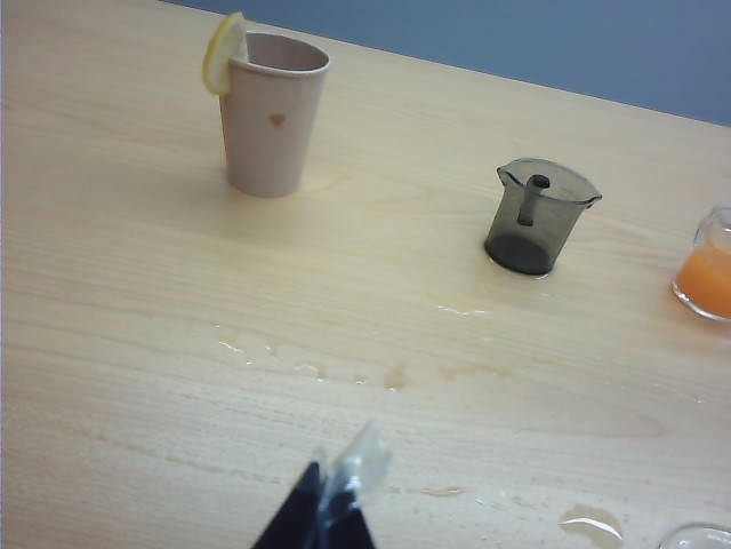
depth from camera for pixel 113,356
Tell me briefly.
Seen from the camera, pixel 113,356 lies at a depth of 244mm.
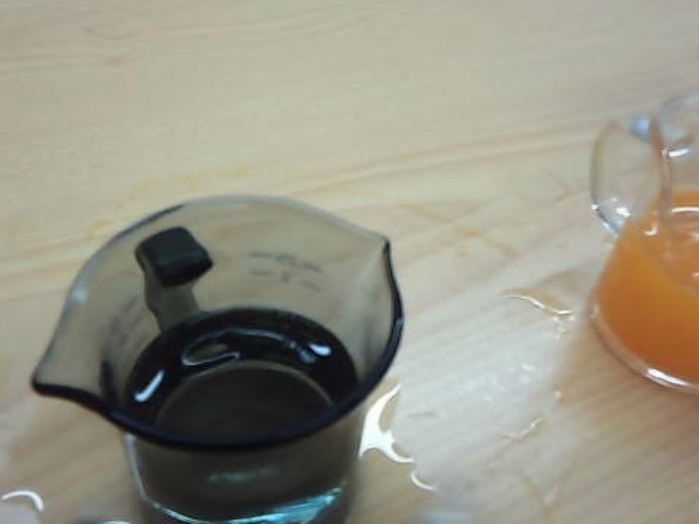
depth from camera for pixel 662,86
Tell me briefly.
Seen from the camera, pixel 662,86 lies at a depth of 307mm.
